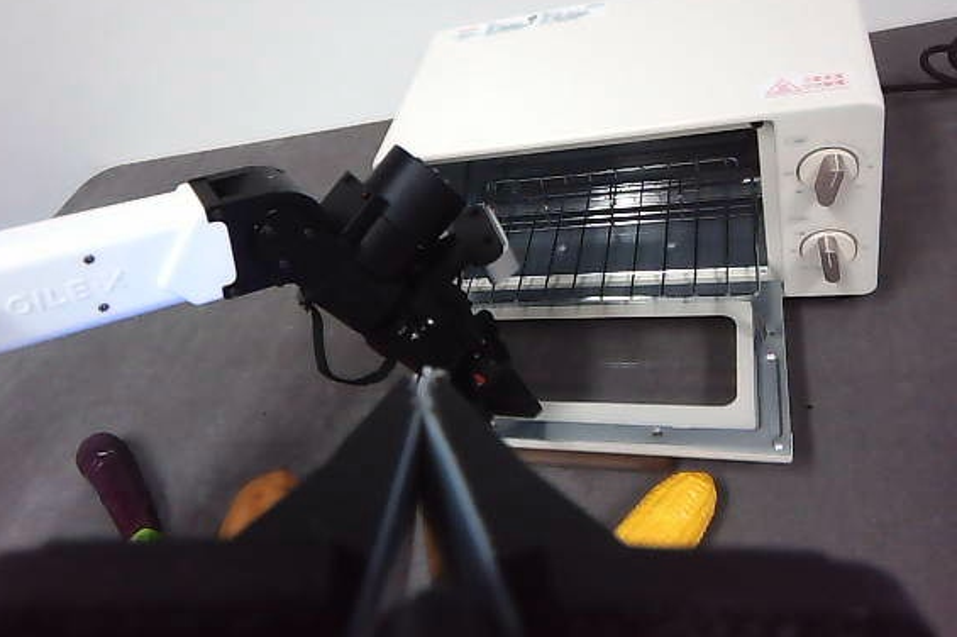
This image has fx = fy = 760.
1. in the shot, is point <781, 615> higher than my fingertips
no
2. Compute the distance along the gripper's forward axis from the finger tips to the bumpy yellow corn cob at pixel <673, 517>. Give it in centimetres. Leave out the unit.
27.3
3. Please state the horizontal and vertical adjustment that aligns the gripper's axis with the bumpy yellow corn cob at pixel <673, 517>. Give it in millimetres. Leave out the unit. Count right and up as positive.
155, -263
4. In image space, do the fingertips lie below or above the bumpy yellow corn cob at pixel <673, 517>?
above
